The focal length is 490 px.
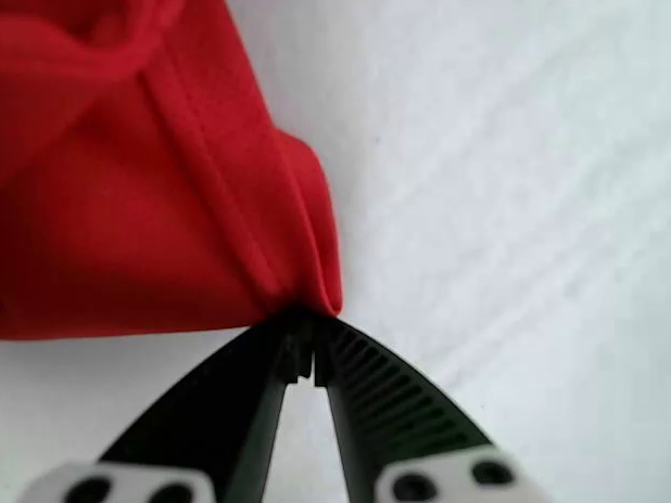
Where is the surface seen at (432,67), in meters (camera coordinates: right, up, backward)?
(0.028, 0.053, -0.142)

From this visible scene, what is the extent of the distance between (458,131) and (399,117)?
2.0cm

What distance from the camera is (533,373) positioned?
0.694ft

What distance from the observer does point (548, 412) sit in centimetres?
22.5

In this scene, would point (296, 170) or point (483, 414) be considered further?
point (483, 414)

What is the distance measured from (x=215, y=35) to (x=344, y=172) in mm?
57

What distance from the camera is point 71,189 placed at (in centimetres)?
11.3

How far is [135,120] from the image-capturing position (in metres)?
0.112

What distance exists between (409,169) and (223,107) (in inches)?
2.57

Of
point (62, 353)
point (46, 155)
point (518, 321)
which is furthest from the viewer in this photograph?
point (518, 321)

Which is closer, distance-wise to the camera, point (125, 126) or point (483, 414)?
point (125, 126)

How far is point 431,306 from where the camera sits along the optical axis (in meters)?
0.184

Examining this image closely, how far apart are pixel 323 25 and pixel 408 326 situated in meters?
0.110

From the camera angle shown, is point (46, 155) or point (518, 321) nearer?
point (46, 155)

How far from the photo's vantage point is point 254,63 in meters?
0.133

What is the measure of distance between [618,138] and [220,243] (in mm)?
133

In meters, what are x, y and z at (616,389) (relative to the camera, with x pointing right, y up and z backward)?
(0.129, -0.064, -0.226)

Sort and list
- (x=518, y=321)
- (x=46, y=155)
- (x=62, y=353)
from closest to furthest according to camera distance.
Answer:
(x=46, y=155) < (x=62, y=353) < (x=518, y=321)

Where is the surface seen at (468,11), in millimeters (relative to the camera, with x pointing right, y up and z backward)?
(37, 66, -136)

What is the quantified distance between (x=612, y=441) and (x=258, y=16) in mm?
251

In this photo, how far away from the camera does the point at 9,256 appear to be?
117 mm

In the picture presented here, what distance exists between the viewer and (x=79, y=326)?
12.7cm

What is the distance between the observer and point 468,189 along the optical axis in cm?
16.3
